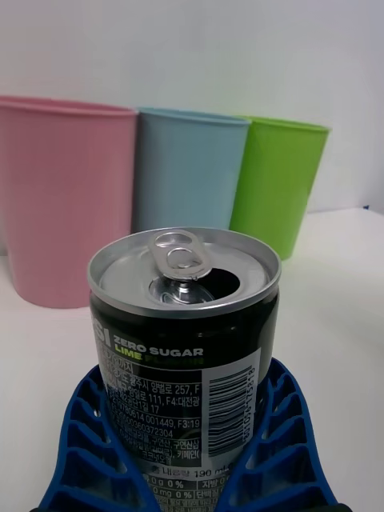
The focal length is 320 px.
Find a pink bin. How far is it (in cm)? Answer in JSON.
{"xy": [63, 184], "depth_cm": 30.9}
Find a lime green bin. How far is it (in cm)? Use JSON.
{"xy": [278, 173], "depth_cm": 47.4}
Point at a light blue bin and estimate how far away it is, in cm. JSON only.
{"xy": [179, 168], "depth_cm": 38.6}
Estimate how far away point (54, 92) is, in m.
0.414
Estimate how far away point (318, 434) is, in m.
0.264
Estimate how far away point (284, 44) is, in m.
0.548
